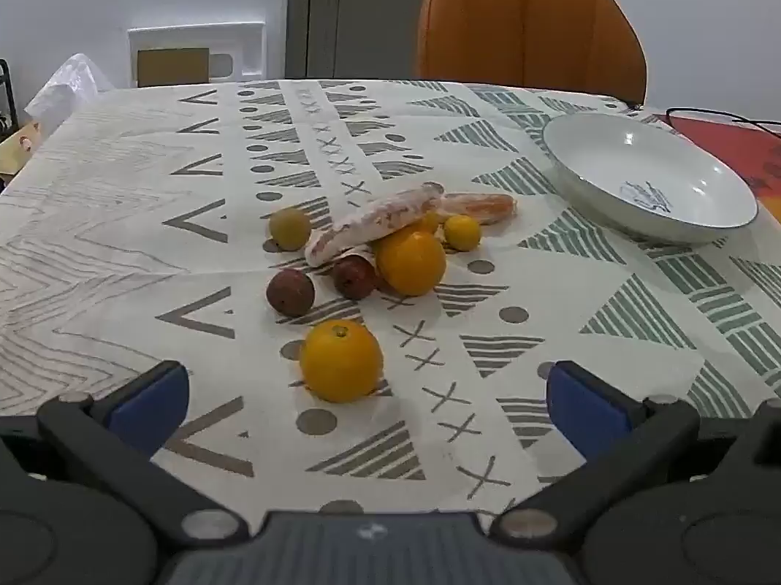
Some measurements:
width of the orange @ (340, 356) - 3.7 centimeters
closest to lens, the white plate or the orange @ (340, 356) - The orange
